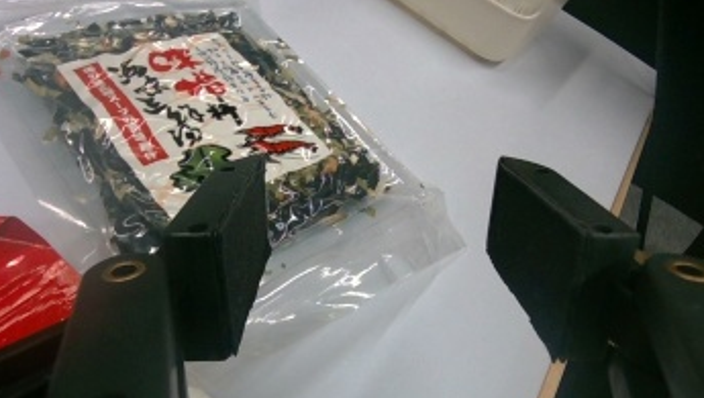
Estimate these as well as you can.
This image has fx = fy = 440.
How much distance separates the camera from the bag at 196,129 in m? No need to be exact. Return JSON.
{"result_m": 0.23}

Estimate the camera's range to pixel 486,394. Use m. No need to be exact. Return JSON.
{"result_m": 0.21}

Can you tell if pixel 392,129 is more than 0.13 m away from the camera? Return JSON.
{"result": true}

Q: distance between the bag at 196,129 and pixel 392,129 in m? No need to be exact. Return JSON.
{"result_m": 0.13}

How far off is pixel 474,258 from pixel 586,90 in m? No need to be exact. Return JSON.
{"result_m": 0.27}

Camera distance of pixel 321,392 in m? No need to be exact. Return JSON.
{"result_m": 0.18}

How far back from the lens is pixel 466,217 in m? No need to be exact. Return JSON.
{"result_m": 0.28}

